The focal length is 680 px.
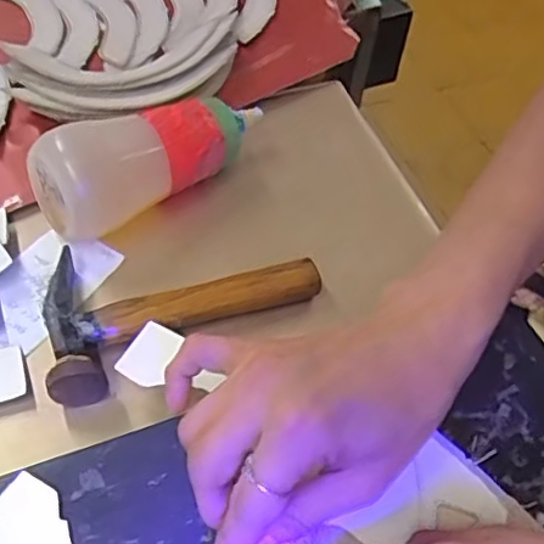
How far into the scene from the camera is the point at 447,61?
180.9 centimetres

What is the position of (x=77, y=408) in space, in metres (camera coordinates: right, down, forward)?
(-0.102, 0.071, 0.344)

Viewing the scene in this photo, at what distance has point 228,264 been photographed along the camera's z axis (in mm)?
422

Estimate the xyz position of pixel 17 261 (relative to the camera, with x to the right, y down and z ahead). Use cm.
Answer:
(-15.1, -0.7, 39.3)

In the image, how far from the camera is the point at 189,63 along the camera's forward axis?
0.485 metres

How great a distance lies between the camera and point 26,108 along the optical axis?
0.459 m

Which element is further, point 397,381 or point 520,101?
point 520,101

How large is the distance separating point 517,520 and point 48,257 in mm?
284

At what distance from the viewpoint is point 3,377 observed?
1.134ft

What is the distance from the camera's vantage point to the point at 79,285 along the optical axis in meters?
0.393

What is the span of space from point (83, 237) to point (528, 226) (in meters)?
0.237

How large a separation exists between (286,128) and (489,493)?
28.7 cm

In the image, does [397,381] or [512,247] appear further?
[512,247]

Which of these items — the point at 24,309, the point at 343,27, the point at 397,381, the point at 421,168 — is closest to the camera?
the point at 397,381

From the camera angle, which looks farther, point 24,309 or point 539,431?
point 24,309

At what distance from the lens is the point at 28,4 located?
543 mm

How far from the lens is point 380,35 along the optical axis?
1.054 metres

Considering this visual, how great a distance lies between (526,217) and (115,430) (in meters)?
0.222

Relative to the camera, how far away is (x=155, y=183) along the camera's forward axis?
0.409 m

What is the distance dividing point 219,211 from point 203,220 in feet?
0.042

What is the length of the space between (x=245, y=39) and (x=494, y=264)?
0.310m

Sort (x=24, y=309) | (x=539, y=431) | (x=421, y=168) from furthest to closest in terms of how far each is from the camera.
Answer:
(x=421, y=168) > (x=24, y=309) > (x=539, y=431)

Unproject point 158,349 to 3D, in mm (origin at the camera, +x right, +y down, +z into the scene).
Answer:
(-57, 39, 338)
